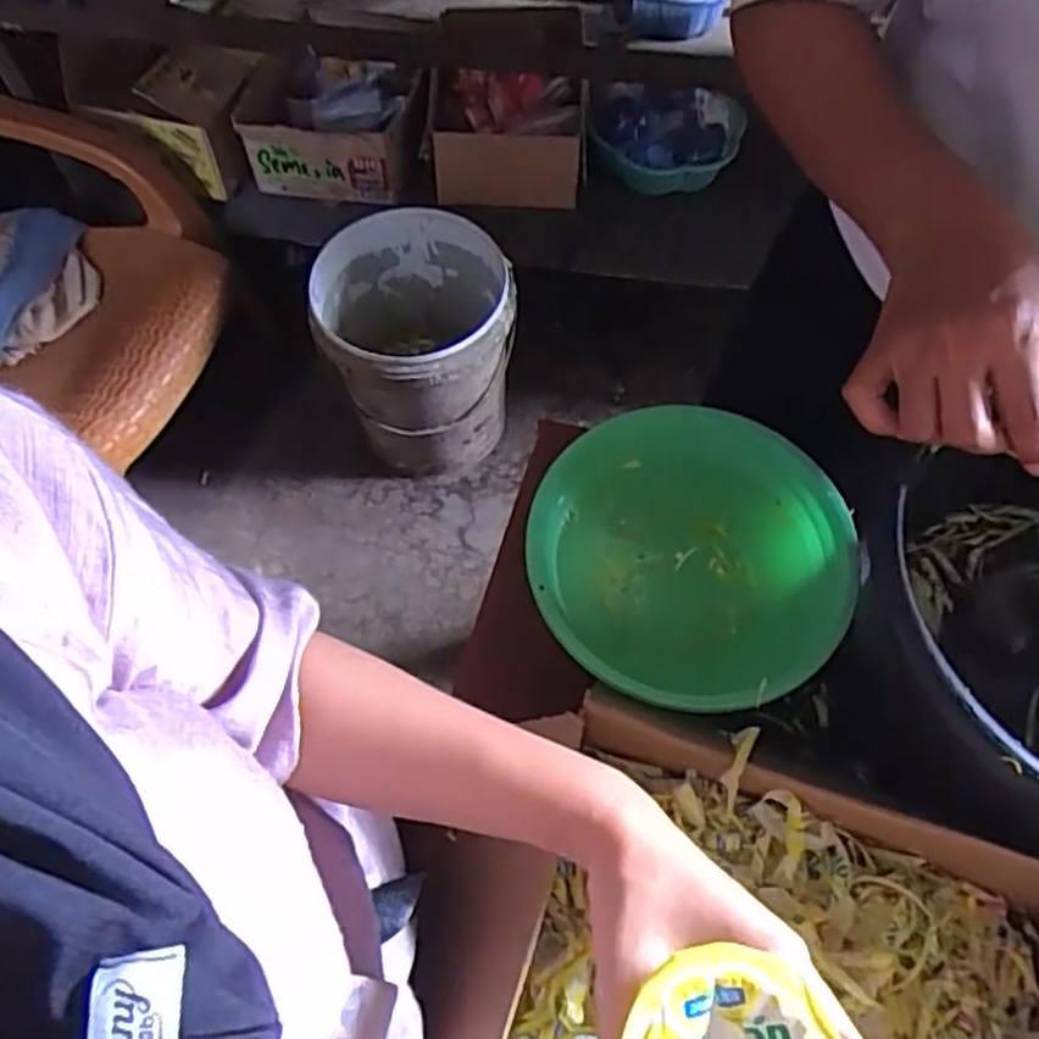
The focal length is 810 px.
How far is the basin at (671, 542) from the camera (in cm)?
61.6
